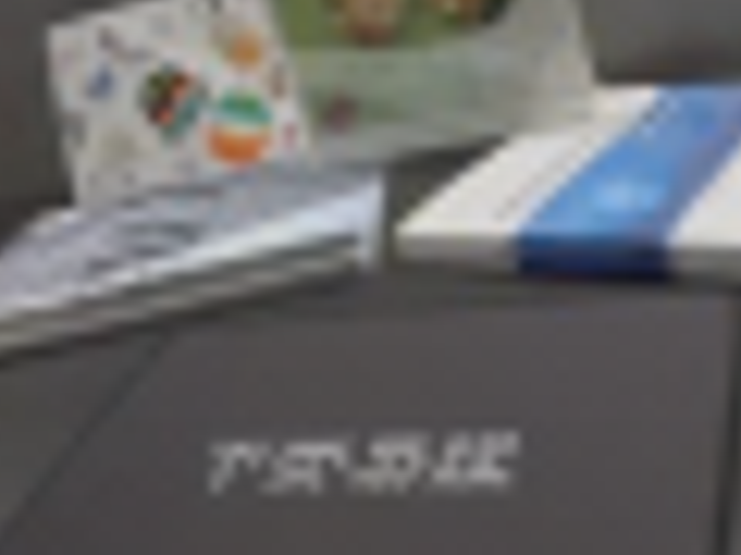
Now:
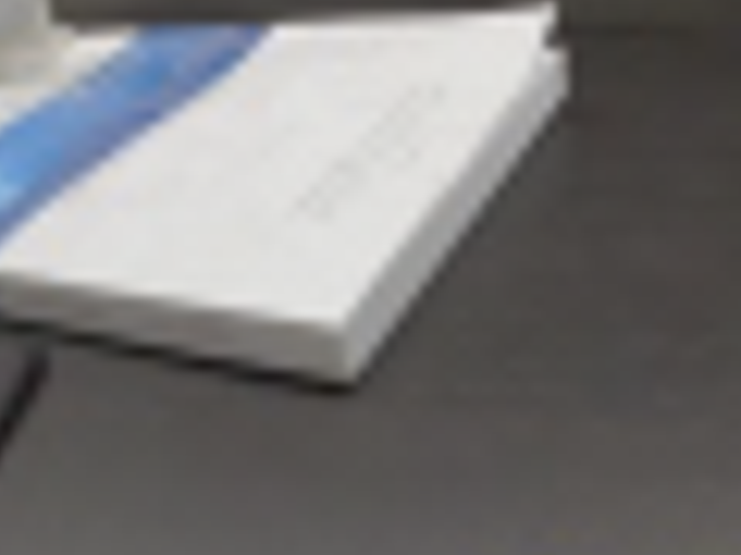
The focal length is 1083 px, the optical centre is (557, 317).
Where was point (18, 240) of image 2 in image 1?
[689, 221]
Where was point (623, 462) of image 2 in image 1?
out of view
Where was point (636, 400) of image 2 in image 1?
out of view
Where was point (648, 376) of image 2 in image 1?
out of view
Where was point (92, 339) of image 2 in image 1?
out of view
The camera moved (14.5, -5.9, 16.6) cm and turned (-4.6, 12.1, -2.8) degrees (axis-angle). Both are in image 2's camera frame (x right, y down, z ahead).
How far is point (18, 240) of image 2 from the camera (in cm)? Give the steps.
In image 1: (689, 221)
Lens distortion: too large to triangulate
Estimated depth ≈ 34.3 cm
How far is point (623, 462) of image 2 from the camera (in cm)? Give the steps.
In image 1: out of view, so can't triangulate
Estimated depth ≈ 27.9 cm
